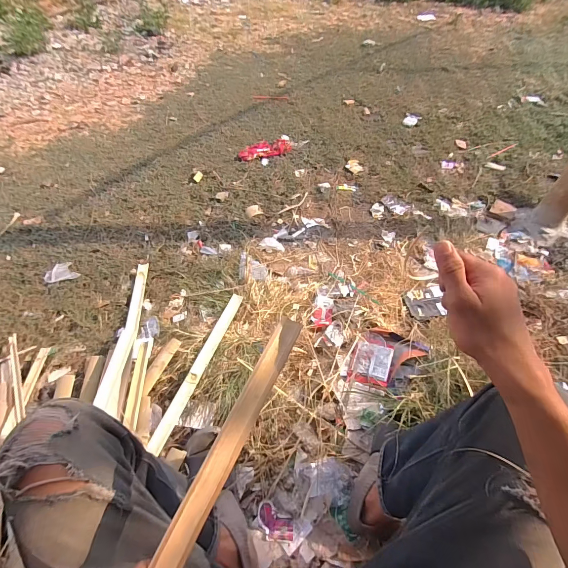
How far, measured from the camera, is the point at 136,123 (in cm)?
176.9

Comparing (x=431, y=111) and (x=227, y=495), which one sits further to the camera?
(x=431, y=111)

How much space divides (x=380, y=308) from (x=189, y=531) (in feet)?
2.798

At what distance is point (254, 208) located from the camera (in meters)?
1.337

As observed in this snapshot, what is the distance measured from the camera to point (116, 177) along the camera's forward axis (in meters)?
1.458

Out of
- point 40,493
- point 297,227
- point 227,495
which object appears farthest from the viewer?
point 297,227

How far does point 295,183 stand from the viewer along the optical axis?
1432 millimetres

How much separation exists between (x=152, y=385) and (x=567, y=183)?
61.52 inches

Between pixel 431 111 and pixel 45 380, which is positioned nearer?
pixel 45 380

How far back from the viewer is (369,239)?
1.264 meters

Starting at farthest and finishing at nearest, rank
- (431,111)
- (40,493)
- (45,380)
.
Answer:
1. (431,111)
2. (45,380)
3. (40,493)

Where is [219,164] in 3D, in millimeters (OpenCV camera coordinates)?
(-315, -582, 1515)

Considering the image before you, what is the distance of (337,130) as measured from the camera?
170.2 cm

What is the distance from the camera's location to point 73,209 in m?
1.326

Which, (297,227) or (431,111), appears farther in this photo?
(431,111)

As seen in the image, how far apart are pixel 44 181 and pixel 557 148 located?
2.504m

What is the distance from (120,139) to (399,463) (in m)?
1.895

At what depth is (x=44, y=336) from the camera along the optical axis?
38.17 inches

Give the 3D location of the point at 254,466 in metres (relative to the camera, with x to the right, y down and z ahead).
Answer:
(-0.073, 0.452, 0.771)

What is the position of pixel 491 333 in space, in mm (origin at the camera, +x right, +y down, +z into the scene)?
(187, 44, 281)

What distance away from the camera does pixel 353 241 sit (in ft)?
4.102

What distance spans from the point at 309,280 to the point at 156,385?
590mm

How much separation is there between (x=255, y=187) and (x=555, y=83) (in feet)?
7.052
